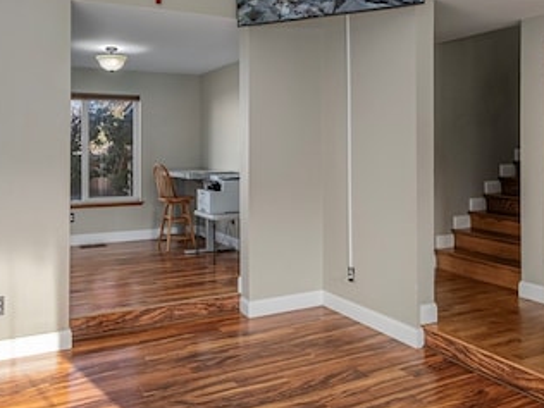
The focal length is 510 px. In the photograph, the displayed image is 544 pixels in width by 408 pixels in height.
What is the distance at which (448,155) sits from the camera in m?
5.67

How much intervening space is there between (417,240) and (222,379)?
62.7 inches

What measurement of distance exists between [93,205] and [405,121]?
4.41 meters

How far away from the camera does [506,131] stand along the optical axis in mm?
6036

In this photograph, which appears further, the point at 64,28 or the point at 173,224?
the point at 173,224

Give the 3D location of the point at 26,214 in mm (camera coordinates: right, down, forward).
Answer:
(-1625, 68, 3253)

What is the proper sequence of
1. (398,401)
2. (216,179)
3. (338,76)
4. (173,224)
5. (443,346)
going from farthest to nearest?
(173,224) > (216,179) > (338,76) > (443,346) > (398,401)

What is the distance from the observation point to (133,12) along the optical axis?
3.62 m

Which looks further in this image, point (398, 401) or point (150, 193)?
point (150, 193)

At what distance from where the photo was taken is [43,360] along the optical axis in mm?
3264

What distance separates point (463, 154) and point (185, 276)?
3.25 meters

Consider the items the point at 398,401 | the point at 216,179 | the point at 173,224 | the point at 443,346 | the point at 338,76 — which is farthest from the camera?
the point at 173,224

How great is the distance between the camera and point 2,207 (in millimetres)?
3170

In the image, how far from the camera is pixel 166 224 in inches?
265

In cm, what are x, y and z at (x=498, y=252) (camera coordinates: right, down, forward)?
(214, 45, 521)

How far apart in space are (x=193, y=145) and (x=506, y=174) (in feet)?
12.9

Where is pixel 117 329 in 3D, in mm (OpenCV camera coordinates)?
(-1160, 932, 3781)

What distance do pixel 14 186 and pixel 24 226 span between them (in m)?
0.27

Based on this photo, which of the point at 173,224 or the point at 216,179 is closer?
the point at 216,179

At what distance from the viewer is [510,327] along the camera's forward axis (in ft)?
12.4

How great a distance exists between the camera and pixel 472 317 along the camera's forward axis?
395 centimetres

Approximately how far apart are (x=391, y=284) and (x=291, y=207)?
3.39 feet

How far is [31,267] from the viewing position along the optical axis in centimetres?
329
